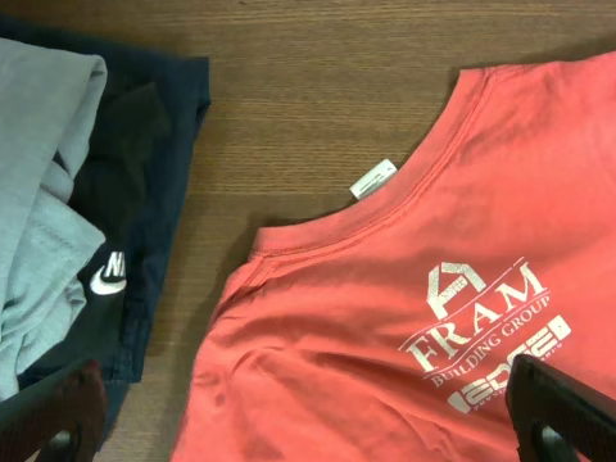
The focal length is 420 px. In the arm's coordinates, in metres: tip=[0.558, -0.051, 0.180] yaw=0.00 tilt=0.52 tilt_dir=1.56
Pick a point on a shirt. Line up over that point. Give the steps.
Shirt: pixel (529, 248)
Spot straight below the gripper: (304, 299)
Gap right in the image ≈ 0.151 m
Gap up in the image ≈ 0.036 m
Image right, in the arm's axes = (cos(yaw), sin(yaw)) = (cos(0.00), sin(0.00)) = (1.000, 0.000)
Image up, in the arm's axes = (-sin(yaw), cos(yaw)) = (0.000, 1.000)
Move = gap right × image right + gap up × image up = 0.151 × (1.000, 0.000) + 0.036 × (0.000, 1.000) = (0.151, 0.036) m
Target = tip + move = (0.558, -0.051) + (0.151, 0.036) = (0.709, -0.015) m
Distance to move = √(0.151² + 0.036²) = 0.155 m
Lined up before moving (within 0.02 m)? 0.155 ≥ 0.02, so no
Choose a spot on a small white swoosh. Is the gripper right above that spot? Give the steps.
Small white swoosh: pixel (104, 288)
Spot straight below the gripper: (304, 299)
Gap right in the image ≈ -0.114 m
Gap up in the image ≈ 0.008 m
Image right, in the arm's axes = (cos(yaw), sin(yaw)) = (cos(0.00), sin(0.00)) = (1.000, 0.000)
Image up, in the arm's axes = (-sin(yaw), cos(yaw)) = (0.000, 1.000)
Move = gap right × image right + gap up × image up = -0.114 × (1.000, 0.000) + 0.008 × (0.000, 1.000) = (-0.114, 0.008) m
Target = tip + move = (0.558, -0.051) + (-0.114, 0.008) = (0.444, -0.043) m
Distance to move = √((-0.114)² + 0.008²) = 0.114 m
Lined up (within 0.02 m)? 0.114 ≥ 0.02, so no
